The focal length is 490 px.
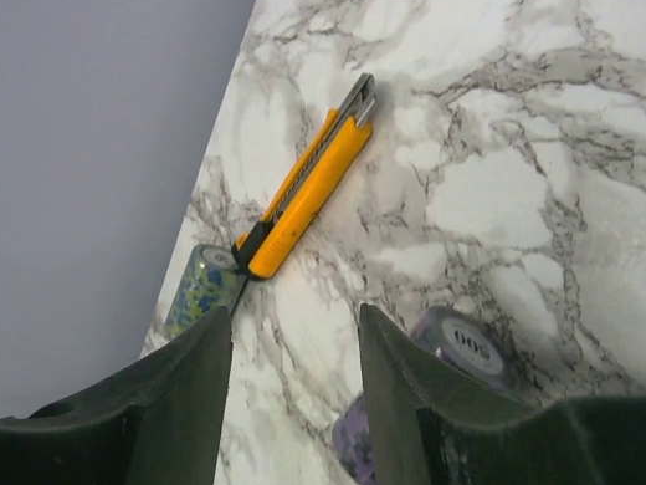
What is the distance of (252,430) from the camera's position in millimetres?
304

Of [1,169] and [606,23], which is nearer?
[606,23]

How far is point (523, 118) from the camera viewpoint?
19.3cm

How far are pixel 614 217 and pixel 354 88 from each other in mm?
139

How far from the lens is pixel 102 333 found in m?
0.475

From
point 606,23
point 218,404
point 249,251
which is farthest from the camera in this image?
point 249,251

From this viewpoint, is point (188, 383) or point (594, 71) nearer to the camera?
point (188, 383)

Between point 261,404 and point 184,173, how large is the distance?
23.9cm

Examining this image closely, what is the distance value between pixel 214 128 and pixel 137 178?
0.087 meters

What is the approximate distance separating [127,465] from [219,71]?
41.0 centimetres

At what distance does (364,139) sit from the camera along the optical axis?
0.255 meters

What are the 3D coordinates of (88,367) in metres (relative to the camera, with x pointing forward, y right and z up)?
(0.484, -0.238, -0.127)

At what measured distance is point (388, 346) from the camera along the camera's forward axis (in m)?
0.105

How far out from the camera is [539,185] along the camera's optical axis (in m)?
0.184

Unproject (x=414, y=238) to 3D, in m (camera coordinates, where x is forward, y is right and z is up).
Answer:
(0.226, 0.042, 0.002)

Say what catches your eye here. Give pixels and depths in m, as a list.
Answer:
- orange-handled utility knife (307,183): 0.269 m

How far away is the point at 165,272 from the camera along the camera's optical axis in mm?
481

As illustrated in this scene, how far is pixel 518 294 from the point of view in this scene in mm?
184
